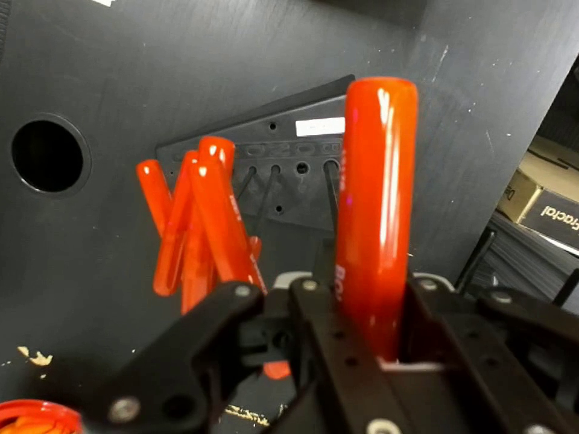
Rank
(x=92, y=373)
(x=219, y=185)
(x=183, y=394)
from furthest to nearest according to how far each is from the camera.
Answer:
(x=92, y=373), (x=219, y=185), (x=183, y=394)

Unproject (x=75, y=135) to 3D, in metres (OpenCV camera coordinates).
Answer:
(-0.208, -0.079, 0.423)

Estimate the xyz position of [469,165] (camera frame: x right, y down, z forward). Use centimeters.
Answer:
(17.2, -4.9, 43.2)

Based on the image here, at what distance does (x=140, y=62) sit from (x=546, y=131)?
1.153m

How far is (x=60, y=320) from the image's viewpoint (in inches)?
19.09

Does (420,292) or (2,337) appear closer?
(420,292)

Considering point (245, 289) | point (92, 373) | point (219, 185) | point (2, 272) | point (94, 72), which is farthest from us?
point (92, 373)

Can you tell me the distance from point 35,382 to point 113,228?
8.85 inches

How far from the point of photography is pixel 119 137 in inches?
16.68

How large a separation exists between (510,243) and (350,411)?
47.2 cm

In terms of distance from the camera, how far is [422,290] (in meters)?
0.128

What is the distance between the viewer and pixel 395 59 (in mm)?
403

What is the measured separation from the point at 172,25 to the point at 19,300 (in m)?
0.339

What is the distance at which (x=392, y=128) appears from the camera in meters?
0.124

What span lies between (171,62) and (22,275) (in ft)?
0.930

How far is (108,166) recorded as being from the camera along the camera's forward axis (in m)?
0.432

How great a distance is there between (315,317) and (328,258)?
0.042 metres

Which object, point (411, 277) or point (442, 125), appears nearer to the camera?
point (411, 277)

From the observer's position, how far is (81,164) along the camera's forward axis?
43.5 centimetres

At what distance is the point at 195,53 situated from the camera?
0.400 meters

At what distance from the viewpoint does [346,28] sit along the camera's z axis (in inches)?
15.54

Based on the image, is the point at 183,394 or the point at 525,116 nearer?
the point at 183,394

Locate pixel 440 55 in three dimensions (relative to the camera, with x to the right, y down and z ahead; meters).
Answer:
(0.134, -0.145, 0.402)
